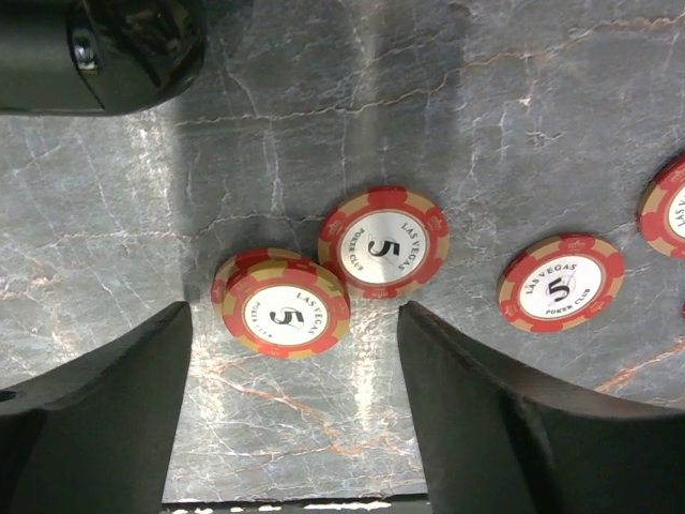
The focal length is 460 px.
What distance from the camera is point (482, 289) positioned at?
15.9cm

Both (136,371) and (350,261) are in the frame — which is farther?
(350,261)

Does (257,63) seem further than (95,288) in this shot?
No

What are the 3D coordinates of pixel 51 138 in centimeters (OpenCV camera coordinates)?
(-7.7, -3.1, 11.6)

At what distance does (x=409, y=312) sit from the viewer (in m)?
0.139

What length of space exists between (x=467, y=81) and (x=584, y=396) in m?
0.078

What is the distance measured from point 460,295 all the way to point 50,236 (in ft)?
0.433

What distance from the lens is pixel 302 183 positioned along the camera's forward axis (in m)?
0.131

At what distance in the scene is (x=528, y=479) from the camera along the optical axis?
70 mm

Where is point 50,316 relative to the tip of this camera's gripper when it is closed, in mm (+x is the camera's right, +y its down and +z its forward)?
(-84, 3, 1)

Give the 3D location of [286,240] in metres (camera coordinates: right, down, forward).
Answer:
(-0.017, -0.005, 0.141)

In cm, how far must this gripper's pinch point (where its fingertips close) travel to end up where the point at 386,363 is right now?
4.8

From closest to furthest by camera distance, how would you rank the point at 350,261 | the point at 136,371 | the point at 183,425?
1. the point at 136,371
2. the point at 350,261
3. the point at 183,425

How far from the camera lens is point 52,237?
0.433 ft

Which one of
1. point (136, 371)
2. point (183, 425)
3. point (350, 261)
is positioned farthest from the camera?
point (183, 425)

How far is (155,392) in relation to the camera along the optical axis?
10.8 centimetres

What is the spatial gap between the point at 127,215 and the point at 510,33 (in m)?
0.112

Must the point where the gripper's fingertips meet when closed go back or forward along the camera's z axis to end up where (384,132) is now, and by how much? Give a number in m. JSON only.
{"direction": "back", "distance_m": 0.024}

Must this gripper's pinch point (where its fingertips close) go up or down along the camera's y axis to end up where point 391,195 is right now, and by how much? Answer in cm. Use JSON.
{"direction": "up", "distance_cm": 3.5}

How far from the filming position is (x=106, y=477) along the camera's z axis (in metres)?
0.080

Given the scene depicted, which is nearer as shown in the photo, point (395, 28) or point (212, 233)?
point (395, 28)

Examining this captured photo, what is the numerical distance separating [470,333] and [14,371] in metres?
0.170

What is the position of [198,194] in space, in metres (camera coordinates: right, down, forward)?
(-0.041, -0.018, 0.129)

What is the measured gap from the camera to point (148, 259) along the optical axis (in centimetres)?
14.0

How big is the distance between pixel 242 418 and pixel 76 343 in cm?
7.2

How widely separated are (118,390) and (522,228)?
121 mm

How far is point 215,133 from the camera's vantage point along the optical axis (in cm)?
12.0
